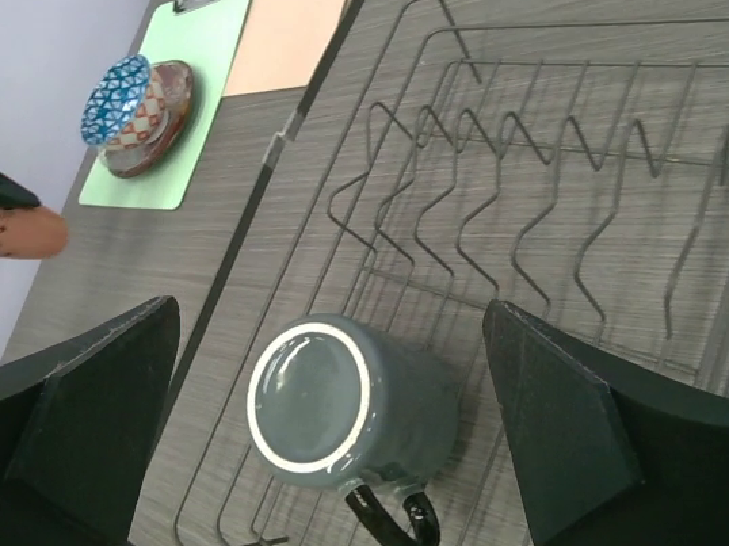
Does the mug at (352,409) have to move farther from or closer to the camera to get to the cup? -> Farther
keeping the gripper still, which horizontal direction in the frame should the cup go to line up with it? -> Right
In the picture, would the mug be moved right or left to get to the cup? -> Left
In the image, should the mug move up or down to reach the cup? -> Up
